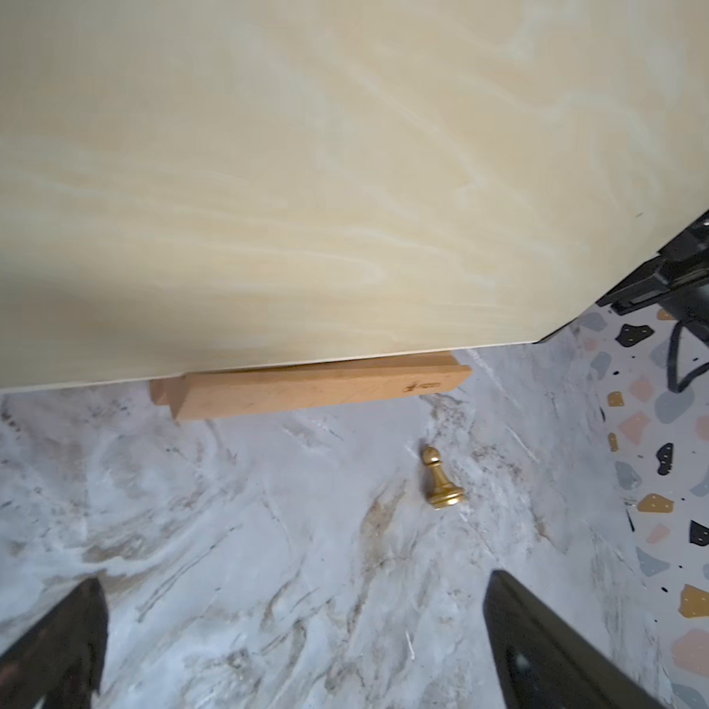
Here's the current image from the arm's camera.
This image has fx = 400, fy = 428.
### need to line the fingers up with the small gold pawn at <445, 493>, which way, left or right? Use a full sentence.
Relative to my fingers, the small gold pawn at <445, 493> is on my right.

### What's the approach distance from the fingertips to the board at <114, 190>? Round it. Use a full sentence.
The along-axis distance from the fingertips to the board at <114, 190> works out to 0.02 meters.

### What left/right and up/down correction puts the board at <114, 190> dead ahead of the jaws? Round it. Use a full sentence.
Pointing the fingers straight at the board at <114, 190> calls for a shift of 0.04 meters to the left and 0.08 meters up.

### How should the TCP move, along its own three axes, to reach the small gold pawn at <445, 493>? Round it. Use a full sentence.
The hand-frame displacement from the fingertips to the small gold pawn at <445, 493> is 0.11 meters to the right, 0.12 meters down and 0.16 meters forward.

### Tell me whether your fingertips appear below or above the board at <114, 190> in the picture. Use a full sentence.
The fingertips appear below the board at <114, 190> in the picture.

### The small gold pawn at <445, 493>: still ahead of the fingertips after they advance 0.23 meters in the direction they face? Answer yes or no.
no

